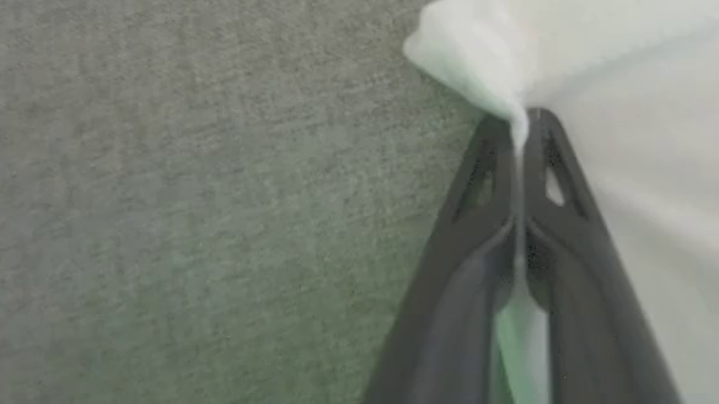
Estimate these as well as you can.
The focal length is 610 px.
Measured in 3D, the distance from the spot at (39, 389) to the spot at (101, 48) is 0.054 m.
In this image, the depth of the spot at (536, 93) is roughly 0.090 m.
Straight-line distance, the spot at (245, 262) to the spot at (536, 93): 0.050 m.
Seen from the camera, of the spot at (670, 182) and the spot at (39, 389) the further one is the spot at (39, 389).
